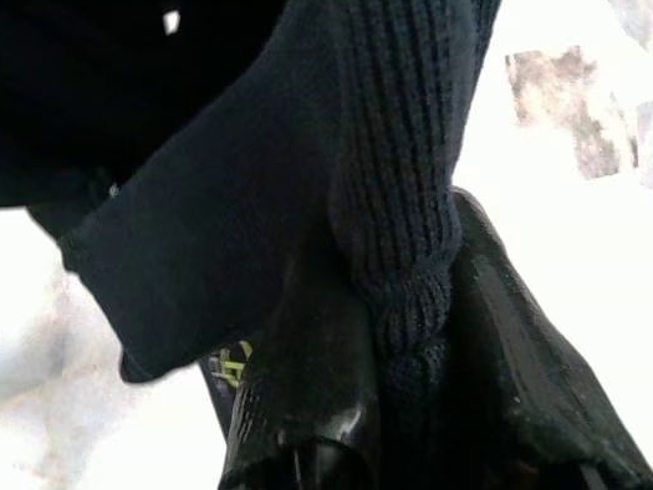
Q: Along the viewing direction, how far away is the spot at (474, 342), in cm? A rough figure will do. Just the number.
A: 6
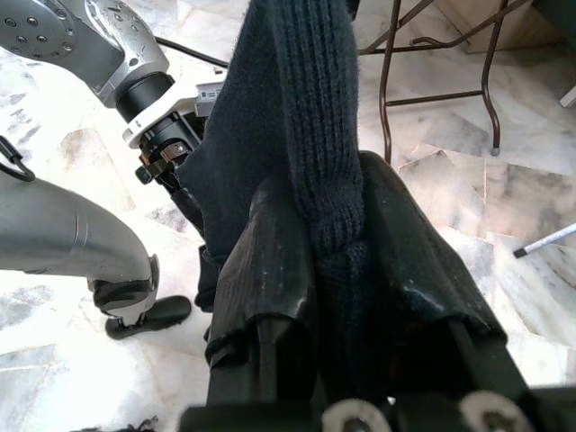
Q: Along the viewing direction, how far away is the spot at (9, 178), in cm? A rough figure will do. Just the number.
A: 29
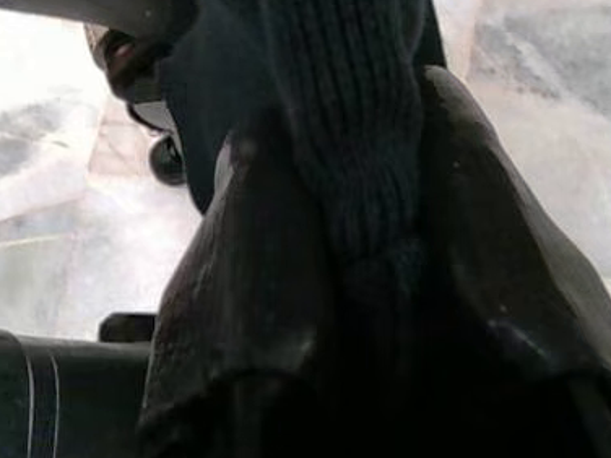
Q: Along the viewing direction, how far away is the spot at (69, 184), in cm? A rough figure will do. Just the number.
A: 83
